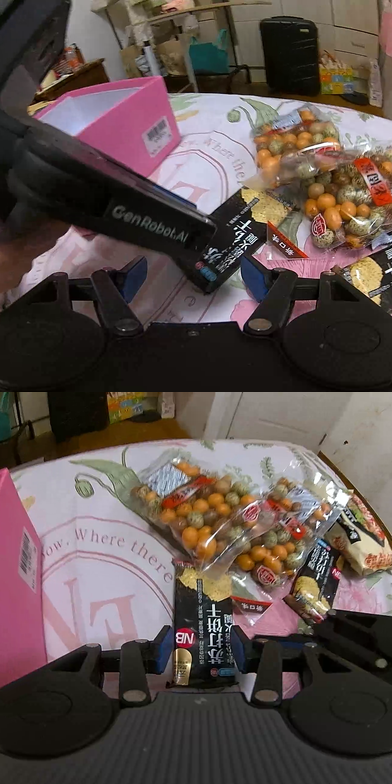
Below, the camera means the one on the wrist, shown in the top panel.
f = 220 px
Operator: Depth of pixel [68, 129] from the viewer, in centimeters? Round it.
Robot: 44 cm
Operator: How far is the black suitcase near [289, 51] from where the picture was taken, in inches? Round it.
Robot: 43 in
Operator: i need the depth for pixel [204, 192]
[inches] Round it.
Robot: 10 in
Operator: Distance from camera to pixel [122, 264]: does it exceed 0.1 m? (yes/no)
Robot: yes
